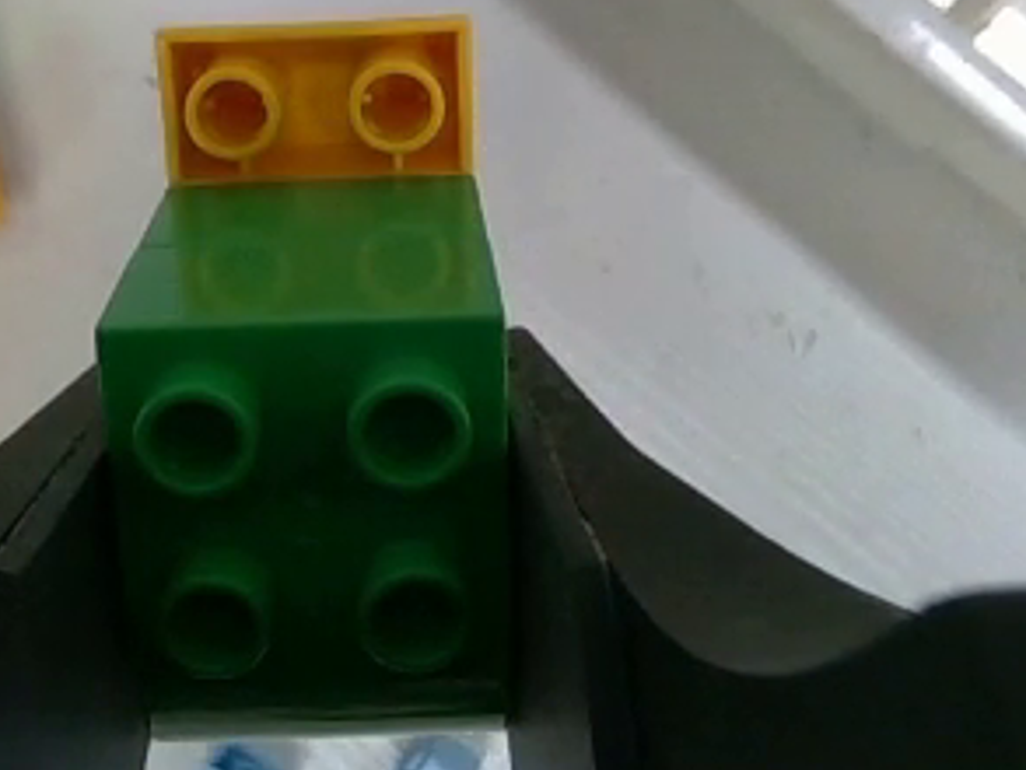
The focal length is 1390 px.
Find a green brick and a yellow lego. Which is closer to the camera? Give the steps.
Green brick: pixel (299, 341), depth ≈ 10.8 cm
Yellow lego: pixel (271, 103), depth ≈ 13.8 cm
Compare the depths: 10.8 < 13.8
Closer to the camera: green brick
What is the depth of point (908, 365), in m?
0.25
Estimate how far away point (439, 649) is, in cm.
10.9
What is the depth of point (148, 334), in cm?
10.8
